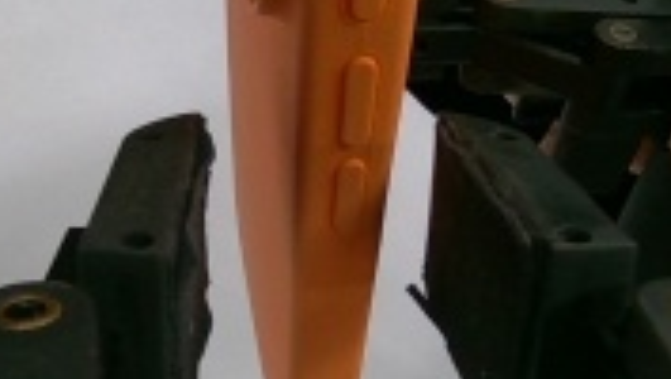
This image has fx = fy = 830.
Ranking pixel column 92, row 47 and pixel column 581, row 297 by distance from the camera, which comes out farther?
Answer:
pixel column 92, row 47
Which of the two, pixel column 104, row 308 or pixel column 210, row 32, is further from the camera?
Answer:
pixel column 210, row 32
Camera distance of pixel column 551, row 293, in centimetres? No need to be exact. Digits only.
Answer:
8
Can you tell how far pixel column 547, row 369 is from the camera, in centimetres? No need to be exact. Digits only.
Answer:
8
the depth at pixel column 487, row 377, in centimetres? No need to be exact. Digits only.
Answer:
9
